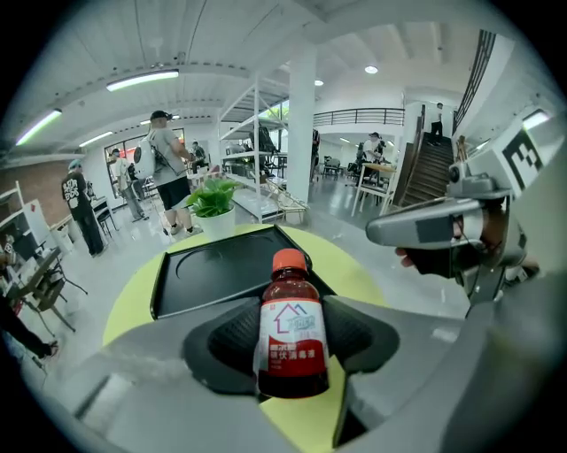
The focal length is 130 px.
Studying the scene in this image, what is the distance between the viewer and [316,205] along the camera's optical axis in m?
2.034

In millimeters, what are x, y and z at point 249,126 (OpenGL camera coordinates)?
(-514, 1421, -1532)

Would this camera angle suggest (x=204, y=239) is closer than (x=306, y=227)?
Yes

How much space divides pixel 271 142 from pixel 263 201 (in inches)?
40.11

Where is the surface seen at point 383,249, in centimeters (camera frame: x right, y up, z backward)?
(89.8, -17.8, -108.4)

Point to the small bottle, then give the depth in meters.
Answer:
(292, 322), 0.082 meters

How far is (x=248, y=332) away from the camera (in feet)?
0.276

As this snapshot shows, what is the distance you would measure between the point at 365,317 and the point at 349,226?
1575mm

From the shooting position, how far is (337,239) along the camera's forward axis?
1286 millimetres

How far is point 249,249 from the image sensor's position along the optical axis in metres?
0.235

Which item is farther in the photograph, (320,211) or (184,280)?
(320,211)

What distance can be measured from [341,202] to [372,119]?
450.0 cm

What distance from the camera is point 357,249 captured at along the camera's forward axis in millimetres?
1122

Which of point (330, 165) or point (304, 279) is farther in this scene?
point (330, 165)

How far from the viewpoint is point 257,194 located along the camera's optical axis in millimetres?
1647

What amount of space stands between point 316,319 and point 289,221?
1871 mm

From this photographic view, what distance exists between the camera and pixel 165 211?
4.497ft

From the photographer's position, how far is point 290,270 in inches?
4.40
